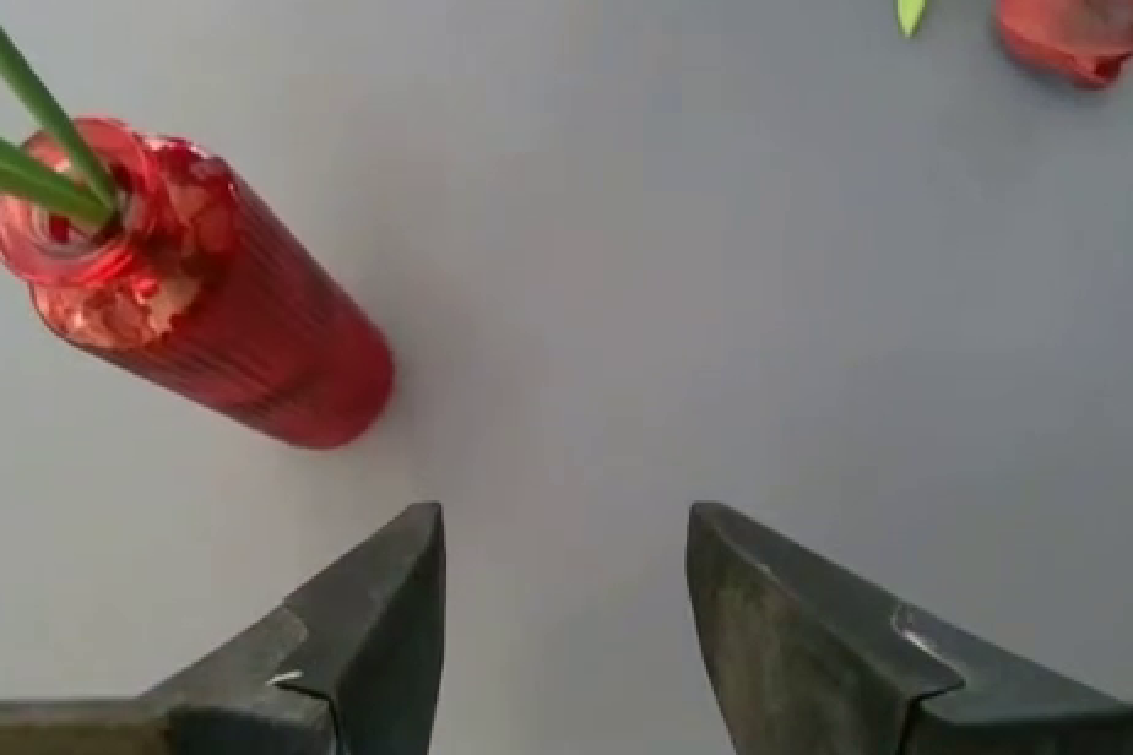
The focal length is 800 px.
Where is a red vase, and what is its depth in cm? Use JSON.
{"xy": [187, 295], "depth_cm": 16.4}
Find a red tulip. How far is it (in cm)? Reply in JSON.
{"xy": [1070, 1], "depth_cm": 23.9}
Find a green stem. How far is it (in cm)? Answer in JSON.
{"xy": [57, 128], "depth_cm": 14.4}
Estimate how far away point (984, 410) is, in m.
0.24
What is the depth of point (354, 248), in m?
0.29
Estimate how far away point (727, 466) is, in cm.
25.1
